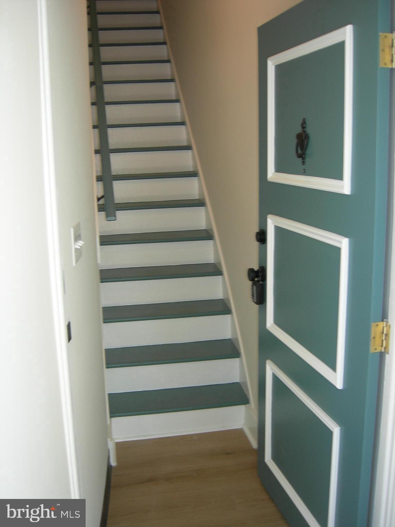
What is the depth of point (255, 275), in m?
2.33
